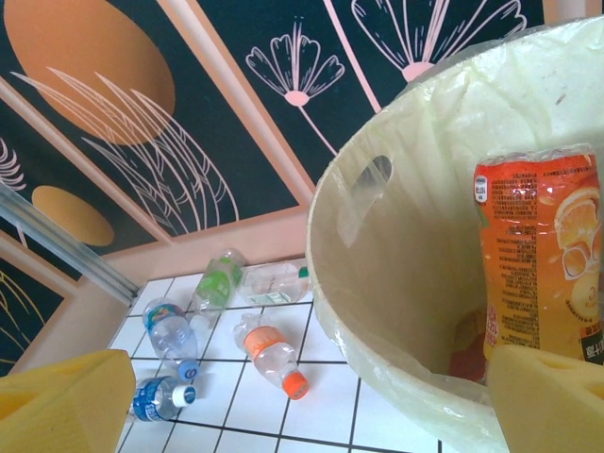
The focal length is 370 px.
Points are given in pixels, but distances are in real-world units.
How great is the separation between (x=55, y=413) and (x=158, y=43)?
1.572 ft

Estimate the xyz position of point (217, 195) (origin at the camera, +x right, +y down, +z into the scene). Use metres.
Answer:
(-0.142, -0.058, 0.629)

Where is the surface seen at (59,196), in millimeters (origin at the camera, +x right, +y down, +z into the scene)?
(-480, -67, 734)

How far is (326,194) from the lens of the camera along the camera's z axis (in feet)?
0.856

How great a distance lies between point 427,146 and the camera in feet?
1.010

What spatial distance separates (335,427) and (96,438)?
42.7cm

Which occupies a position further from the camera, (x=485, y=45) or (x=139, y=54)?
(x=139, y=54)

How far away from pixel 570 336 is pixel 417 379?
0.358 feet

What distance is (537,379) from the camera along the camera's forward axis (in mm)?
74

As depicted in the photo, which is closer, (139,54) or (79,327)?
(139,54)

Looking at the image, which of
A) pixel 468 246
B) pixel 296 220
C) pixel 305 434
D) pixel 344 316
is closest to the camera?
pixel 344 316

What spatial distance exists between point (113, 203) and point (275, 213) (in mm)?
328

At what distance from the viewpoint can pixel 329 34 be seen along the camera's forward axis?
39.7 cm

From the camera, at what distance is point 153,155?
1.936ft

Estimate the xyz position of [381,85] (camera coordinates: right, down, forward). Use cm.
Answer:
(9.2, -16.6, 42.6)

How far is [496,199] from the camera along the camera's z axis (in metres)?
0.201

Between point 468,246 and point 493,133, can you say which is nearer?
point 493,133

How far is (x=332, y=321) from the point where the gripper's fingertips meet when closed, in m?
0.089

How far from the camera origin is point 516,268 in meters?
0.201

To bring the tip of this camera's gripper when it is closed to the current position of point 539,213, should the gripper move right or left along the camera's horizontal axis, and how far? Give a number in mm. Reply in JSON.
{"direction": "right", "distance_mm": 119}

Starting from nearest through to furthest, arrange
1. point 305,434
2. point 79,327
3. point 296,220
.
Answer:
point 305,434 → point 296,220 → point 79,327

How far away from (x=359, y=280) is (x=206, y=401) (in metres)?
0.429

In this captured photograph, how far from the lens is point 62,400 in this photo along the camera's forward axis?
68mm

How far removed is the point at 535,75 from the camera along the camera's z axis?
0.868ft

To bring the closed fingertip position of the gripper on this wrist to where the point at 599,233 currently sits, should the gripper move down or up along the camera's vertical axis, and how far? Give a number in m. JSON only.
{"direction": "up", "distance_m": 0.033}

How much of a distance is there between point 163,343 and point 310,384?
27.1 centimetres

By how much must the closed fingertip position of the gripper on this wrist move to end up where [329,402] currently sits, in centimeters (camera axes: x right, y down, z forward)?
(3.4, 18.6, 38.2)
